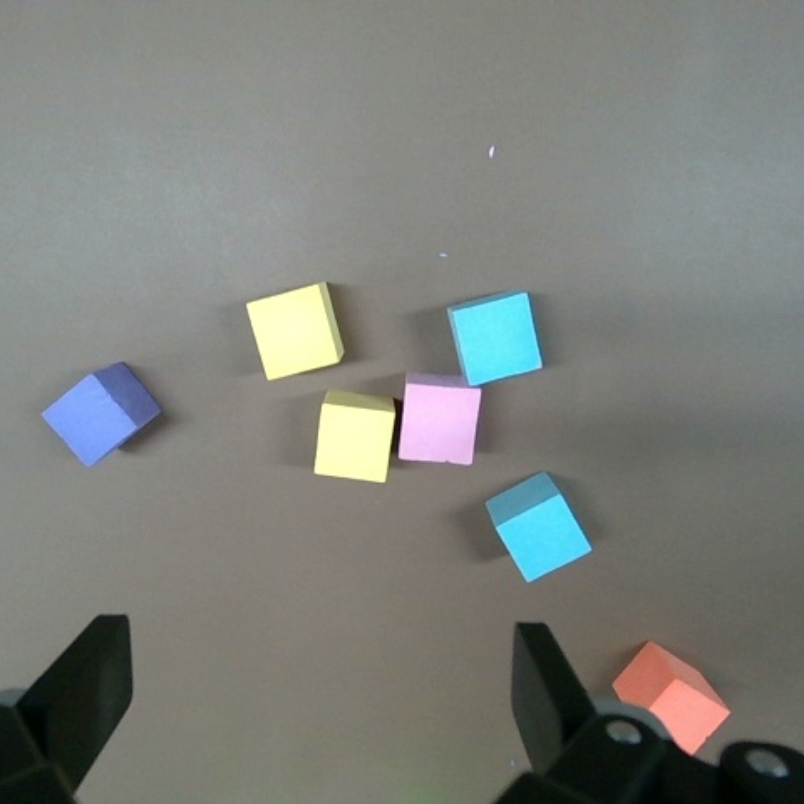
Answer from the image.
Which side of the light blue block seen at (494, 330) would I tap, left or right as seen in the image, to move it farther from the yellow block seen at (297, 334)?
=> left
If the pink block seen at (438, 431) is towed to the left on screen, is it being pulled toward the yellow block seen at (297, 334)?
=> yes
